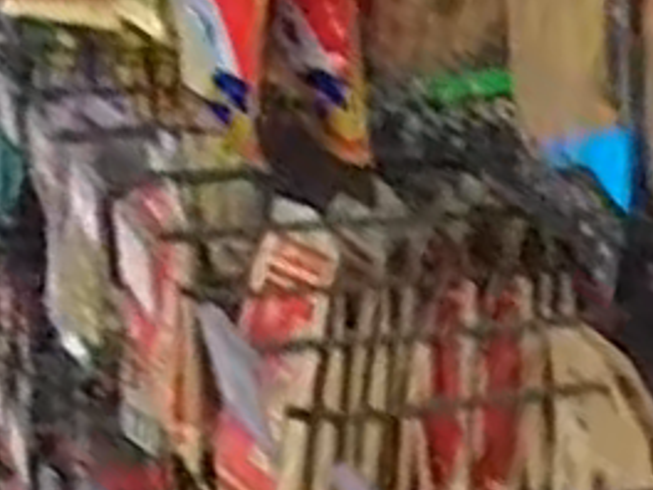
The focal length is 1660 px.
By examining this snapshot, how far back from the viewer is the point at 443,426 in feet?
3.42

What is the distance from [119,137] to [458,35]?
1.939 feet

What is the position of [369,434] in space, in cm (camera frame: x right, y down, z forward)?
(2.7, 11.5, 102.6)

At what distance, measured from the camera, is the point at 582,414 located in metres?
0.79

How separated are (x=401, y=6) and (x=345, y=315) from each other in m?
0.23

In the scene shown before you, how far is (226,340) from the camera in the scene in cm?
106.4

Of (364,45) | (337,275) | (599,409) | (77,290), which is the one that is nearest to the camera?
(599,409)

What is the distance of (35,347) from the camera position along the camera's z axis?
1918 millimetres

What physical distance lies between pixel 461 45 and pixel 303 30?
9.9 centimetres

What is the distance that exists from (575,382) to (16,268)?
1206mm

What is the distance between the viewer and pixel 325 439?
1.01 m

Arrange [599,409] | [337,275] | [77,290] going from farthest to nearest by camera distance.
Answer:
[77,290]
[337,275]
[599,409]

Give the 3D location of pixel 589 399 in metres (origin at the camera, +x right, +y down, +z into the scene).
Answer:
(0.125, 0.073, 0.791)

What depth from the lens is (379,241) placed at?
1028mm

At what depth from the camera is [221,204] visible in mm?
1091

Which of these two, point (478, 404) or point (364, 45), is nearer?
point (364, 45)

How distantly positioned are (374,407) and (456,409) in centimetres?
5.4

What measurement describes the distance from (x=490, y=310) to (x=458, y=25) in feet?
0.82

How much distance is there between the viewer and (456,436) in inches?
41.23

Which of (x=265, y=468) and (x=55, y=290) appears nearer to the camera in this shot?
(x=265, y=468)

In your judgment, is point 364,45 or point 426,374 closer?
point 364,45

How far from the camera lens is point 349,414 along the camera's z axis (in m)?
1.02

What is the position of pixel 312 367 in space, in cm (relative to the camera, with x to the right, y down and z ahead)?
(-0.8, 7.3, 100.3)
